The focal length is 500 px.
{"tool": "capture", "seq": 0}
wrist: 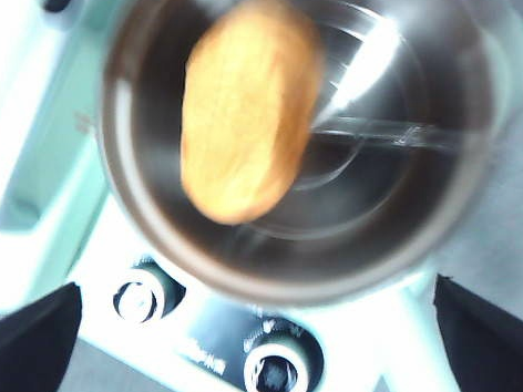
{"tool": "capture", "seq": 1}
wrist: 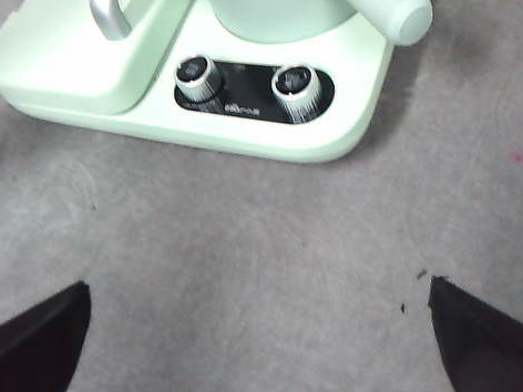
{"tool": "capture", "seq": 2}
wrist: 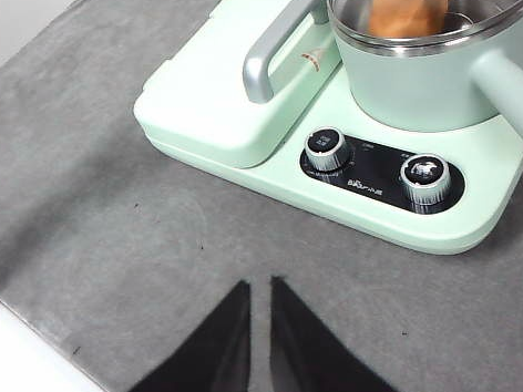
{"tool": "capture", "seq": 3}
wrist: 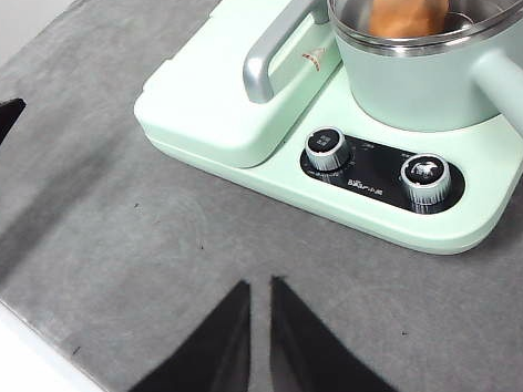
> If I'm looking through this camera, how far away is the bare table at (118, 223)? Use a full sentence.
The range from the camera to the bare table at (118, 223) is 21.0 inches.
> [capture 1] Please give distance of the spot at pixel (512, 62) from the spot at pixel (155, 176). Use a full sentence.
The distance separating the spot at pixel (512, 62) and the spot at pixel (155, 176) is roughly 12.1 inches.
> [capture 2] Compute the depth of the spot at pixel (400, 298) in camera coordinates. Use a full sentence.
Measured from the camera, the spot at pixel (400, 298) is 15.2 inches away.
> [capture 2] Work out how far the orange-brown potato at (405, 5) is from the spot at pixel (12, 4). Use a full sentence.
A straight line from the orange-brown potato at (405, 5) to the spot at pixel (12, 4) would be 55.5 inches long.
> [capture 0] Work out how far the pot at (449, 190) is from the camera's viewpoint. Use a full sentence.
The depth of the pot at (449, 190) is 7.3 inches.
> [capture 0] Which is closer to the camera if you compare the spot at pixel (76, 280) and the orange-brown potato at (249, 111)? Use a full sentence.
For the spot at pixel (76, 280) versus the orange-brown potato at (249, 111), closer to the camera is the orange-brown potato at (249, 111).
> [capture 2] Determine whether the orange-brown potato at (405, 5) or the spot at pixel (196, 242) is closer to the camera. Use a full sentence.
Of the spot at pixel (196, 242) and the orange-brown potato at (405, 5), the one nearer the lens is the orange-brown potato at (405, 5).
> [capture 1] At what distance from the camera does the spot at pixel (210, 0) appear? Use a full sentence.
The image puts the spot at pixel (210, 0) at a depth of 15.6 inches.
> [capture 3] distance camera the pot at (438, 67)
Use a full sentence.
The camera sees the pot at (438, 67) at a depth of 13.6 inches.
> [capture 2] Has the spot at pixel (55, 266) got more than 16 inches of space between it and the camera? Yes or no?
Yes.
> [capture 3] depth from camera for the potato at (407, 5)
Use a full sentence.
Seen from the camera, the potato at (407, 5) lies at a depth of 14.7 inches.
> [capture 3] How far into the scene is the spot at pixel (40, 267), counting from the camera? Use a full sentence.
By my estimate, the spot at pixel (40, 267) is 21.1 inches from the camera.
